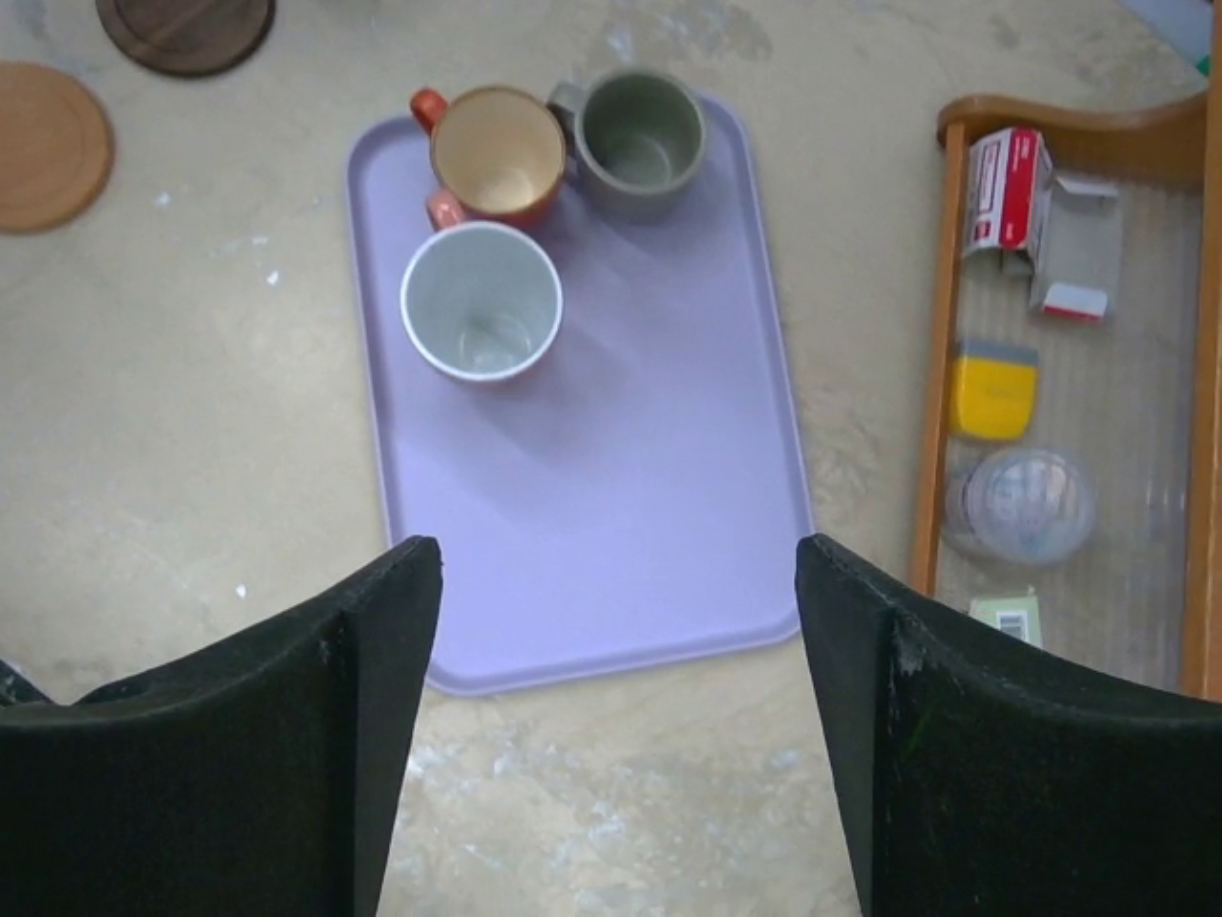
I want to know how far the lavender tray seen at (613, 497) is from the brown coaster seen at (58, 142). Use metres. 0.345 metres.
Measure the width of the grey-blue cup from the image. Use metres. 0.069 metres.
Estimate the distance from the camera to the lavender tray. Use metres. 0.403 metres.
Depth to the grey-blue cup, please. Use metres. 0.403 metres.
